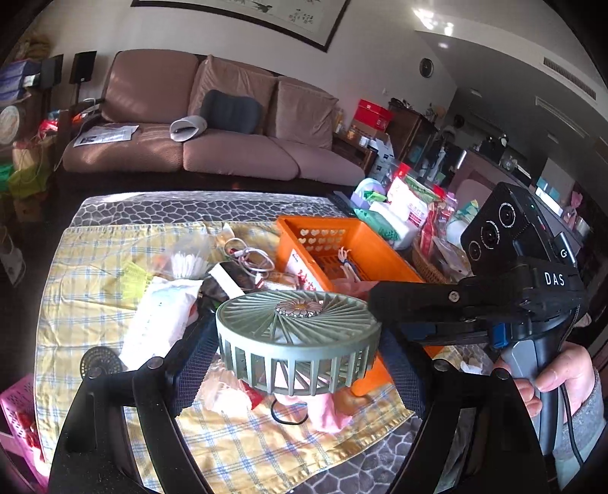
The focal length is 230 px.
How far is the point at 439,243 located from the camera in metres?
0.618

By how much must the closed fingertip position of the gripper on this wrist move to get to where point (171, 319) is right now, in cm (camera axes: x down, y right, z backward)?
(4.3, -14.7, -10.4)

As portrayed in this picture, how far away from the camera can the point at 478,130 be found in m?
2.667

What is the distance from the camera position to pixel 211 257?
41.2 cm

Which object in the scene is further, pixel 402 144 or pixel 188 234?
pixel 402 144

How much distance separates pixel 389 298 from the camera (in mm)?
96

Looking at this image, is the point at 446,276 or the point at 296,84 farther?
the point at 296,84

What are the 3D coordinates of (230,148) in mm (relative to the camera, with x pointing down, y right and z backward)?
(-518, -335, -1043)

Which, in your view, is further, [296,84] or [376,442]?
[296,84]

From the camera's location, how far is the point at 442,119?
259.3 centimetres

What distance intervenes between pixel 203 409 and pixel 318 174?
1357 mm

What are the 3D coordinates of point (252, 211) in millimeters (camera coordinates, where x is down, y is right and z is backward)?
(-111, -123, -612)

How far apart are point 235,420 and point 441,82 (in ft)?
13.299

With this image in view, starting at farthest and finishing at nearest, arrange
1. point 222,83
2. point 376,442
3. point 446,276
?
point 222,83, point 446,276, point 376,442

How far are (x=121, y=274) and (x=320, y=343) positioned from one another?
1.207ft

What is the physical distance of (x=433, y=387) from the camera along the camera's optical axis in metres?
0.062

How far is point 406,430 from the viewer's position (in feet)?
0.840

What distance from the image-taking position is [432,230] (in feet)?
2.162

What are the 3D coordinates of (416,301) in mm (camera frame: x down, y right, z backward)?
(21, 51, -91)

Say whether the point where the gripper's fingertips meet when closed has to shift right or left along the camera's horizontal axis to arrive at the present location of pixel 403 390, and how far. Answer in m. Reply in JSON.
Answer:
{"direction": "right", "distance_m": 0.042}

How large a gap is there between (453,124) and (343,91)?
7.256 ft

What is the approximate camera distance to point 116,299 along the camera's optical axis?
0.268 meters

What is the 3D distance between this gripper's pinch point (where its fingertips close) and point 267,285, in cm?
22.7

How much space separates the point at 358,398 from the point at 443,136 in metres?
3.490

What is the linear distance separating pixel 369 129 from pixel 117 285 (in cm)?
237.7

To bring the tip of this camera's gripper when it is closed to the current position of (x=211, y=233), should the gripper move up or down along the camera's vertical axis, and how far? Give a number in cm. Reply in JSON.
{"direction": "up", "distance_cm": 7.6}

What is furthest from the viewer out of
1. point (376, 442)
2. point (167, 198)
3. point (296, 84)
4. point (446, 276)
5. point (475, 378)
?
point (296, 84)
